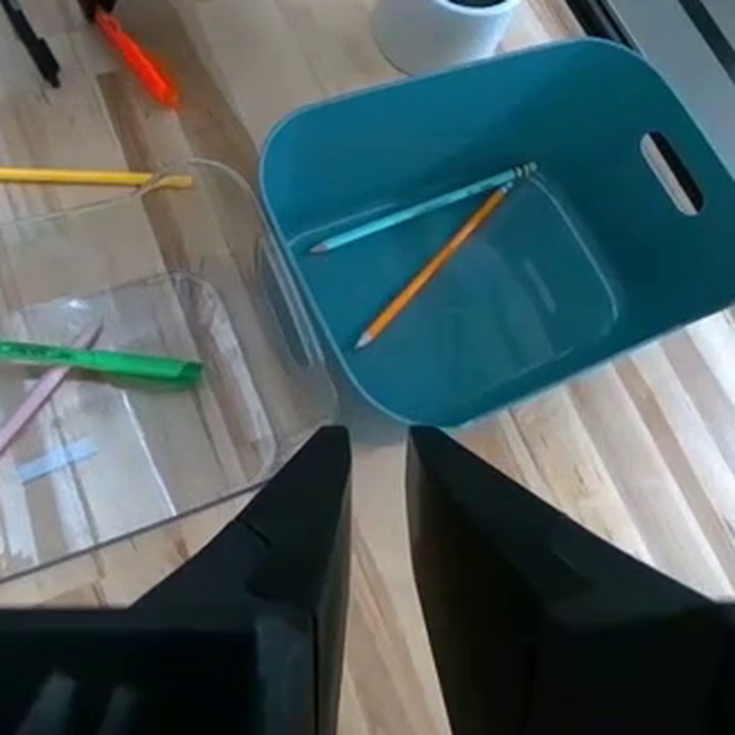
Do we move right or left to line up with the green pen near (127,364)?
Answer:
Left
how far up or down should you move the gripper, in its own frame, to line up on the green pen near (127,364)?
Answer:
11 centimetres down
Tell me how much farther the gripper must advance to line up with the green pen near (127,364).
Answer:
30 centimetres
